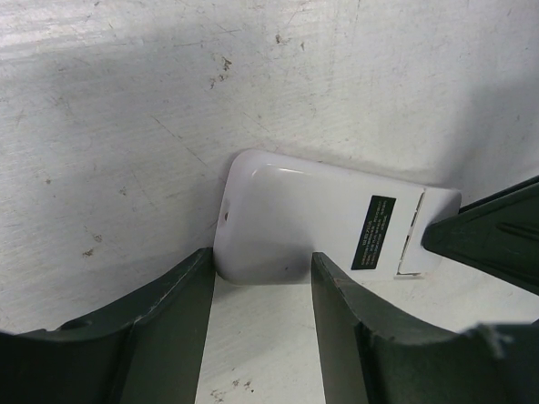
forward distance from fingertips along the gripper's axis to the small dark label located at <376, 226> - 2 cm
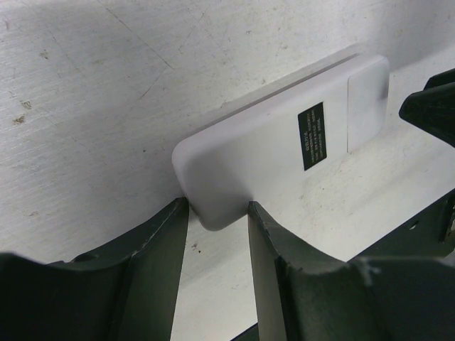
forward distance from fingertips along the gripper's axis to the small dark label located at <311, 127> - 3 cm
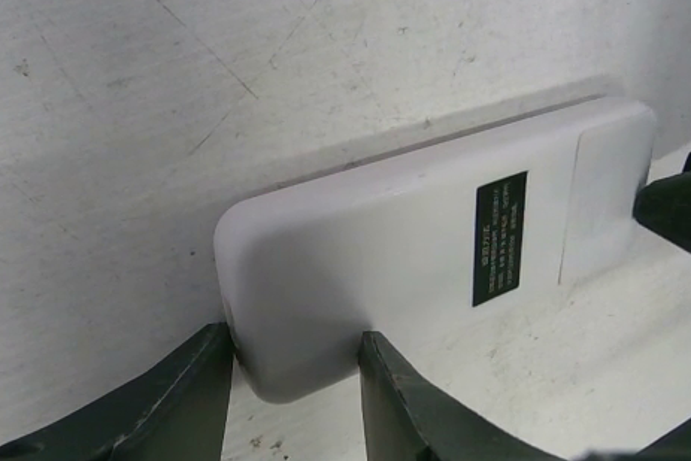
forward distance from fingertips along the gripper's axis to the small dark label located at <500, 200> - 3 cm
